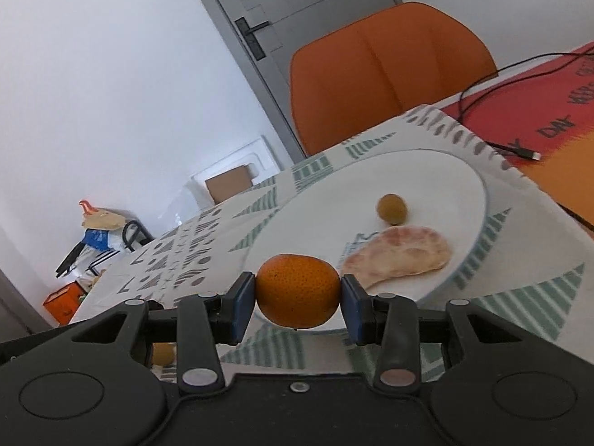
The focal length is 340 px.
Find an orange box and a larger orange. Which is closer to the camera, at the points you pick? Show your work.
Orange box: pixel (63, 303), depth ≈ 198.2 cm
Larger orange: pixel (296, 289), depth ≈ 12.2 cm
Compare the depths: 12.2 < 198.2
Closer: larger orange
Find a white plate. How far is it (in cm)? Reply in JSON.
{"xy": [331, 217], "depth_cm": 32.4}
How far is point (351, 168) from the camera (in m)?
0.340
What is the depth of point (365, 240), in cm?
28.8
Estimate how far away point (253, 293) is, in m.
0.126
